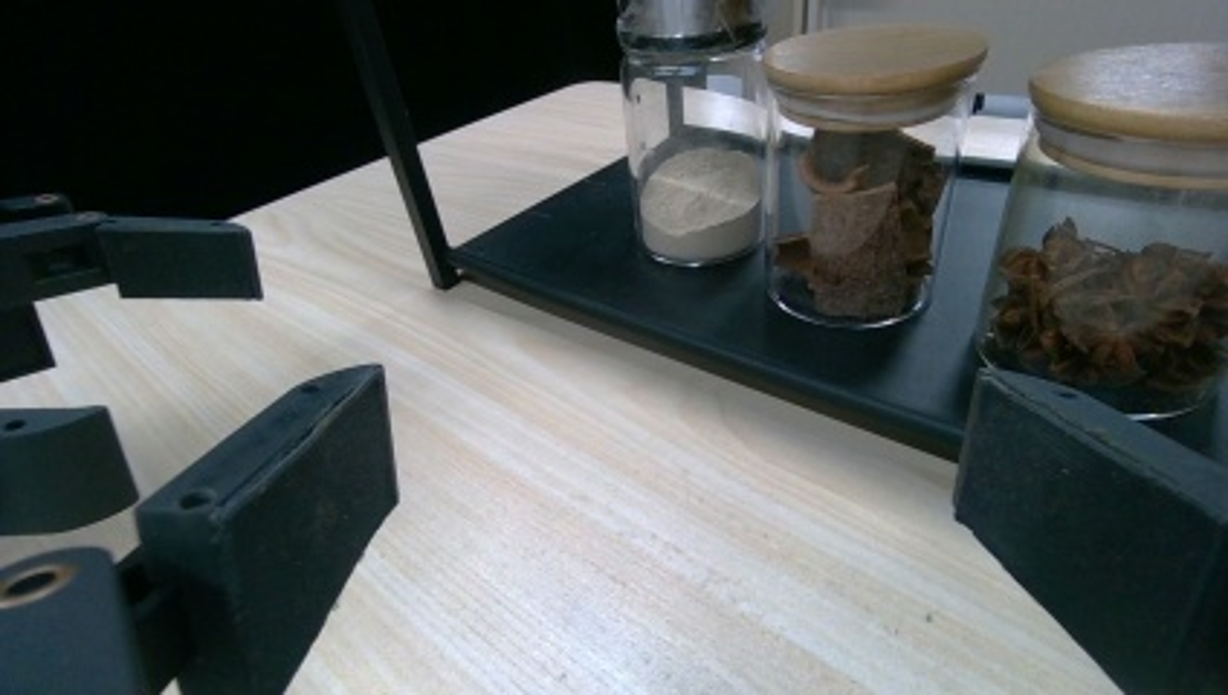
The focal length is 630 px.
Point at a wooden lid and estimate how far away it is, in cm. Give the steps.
Location: (881, 59)
Opposite edges: (766, 60), (983, 60)
Size in pixels = 983 - 766 = 217 px
True size: about 6.2 cm
Depth = focal length * true size / size in pixels = 630 * 6.2 / 217 = 18.0 cm
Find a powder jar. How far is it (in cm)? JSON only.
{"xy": [693, 39], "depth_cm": 21.9}
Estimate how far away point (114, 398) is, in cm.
26.2
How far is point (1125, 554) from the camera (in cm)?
6.5
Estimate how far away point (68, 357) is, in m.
0.295
